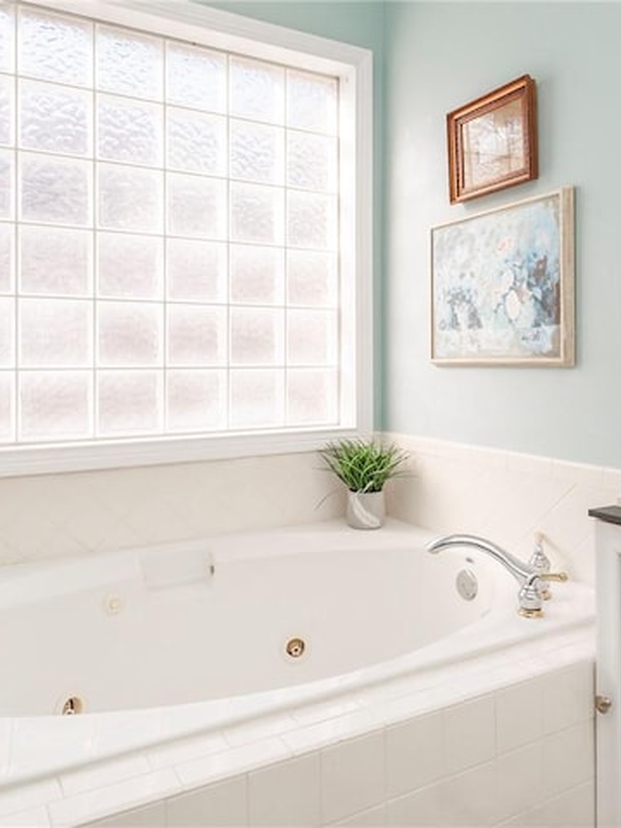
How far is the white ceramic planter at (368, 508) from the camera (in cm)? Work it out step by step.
Endpoints: (346, 510), (385, 510)
True size ≈ 14.8 cm
Apparent size = 385 - 346 = 39 px
Focal length ≈ 660 px
Depth = focal length * true size / apparent size = 660 * 14.8 / 39 = 250.5 cm
